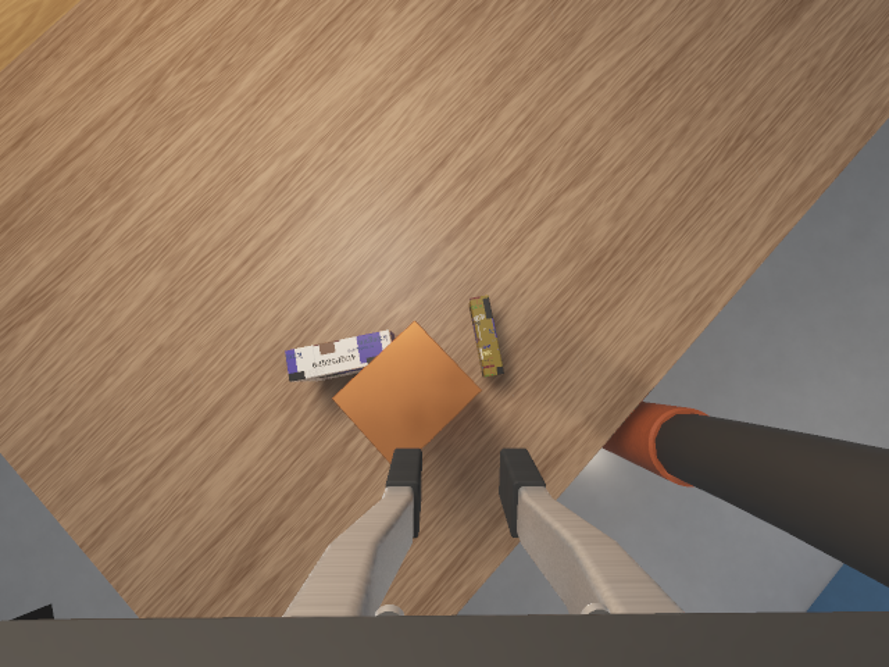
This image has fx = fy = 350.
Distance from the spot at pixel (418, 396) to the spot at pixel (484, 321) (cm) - 17.5 centimeters
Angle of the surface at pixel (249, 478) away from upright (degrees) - 90 degrees
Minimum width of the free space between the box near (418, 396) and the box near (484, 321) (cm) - 1.7 centimeters
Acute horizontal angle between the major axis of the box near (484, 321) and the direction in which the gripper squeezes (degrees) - 79 degrees
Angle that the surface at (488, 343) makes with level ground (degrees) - 1 degree
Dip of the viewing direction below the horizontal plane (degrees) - 83 degrees
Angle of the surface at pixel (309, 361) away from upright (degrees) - 90 degrees
